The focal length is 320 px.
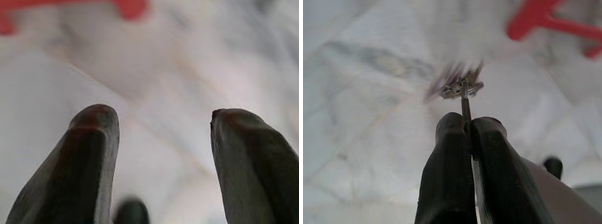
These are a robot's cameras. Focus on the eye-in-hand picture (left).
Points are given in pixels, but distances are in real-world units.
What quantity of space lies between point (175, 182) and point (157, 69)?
22.8 centimetres

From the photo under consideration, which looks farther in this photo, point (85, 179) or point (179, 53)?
point (179, 53)

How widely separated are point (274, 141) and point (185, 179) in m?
0.573

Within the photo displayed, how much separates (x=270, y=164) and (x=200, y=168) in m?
0.581

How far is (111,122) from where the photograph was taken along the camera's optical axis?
86 millimetres

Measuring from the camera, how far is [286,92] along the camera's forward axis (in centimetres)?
65.1

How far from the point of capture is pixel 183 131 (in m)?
0.641

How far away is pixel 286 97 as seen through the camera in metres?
0.650

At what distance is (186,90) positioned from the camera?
0.651 meters

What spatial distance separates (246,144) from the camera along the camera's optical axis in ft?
0.240

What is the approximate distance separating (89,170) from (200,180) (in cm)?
59.0

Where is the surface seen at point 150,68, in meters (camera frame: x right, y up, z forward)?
(0.001, 0.090, 0.657)

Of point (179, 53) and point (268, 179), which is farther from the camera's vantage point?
point (179, 53)

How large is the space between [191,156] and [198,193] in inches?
2.78

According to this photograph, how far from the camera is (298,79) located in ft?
2.159

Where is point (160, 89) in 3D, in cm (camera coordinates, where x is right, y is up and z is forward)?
(2.2, 4.6, 65.0)

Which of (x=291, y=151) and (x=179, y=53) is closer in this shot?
(x=291, y=151)

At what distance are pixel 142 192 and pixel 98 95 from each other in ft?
0.688

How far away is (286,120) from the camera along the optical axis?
0.645 metres

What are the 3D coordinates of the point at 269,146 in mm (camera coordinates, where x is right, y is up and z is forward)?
(26, -7, 71)

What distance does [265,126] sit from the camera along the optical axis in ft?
0.262
